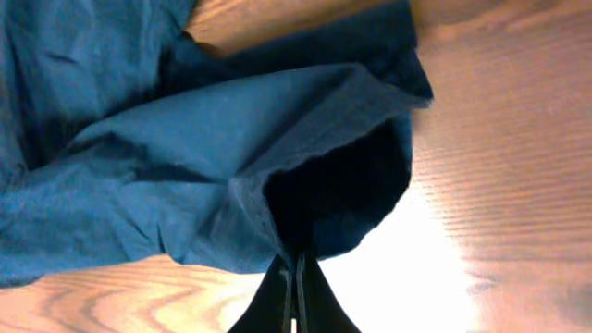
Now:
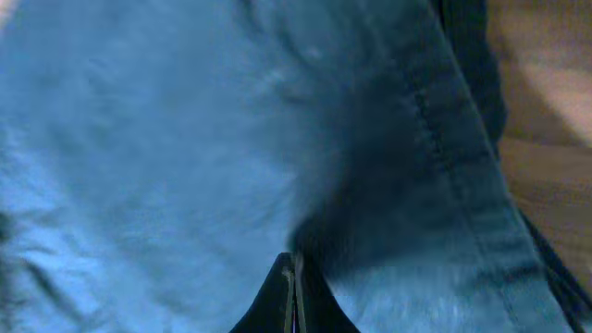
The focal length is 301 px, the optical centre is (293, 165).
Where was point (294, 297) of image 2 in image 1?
on the gripper
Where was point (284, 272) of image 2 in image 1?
on the gripper
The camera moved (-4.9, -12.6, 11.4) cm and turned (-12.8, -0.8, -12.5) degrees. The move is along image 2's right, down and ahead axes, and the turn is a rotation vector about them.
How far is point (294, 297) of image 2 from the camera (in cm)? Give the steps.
Match in image 1: it moves with the camera, so can't triangulate
Estimated depth ≈ 7.0 cm
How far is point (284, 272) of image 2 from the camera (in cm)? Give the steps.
Match in image 1: it moves with the camera, so can't triangulate
Estimated depth ≈ 8.0 cm
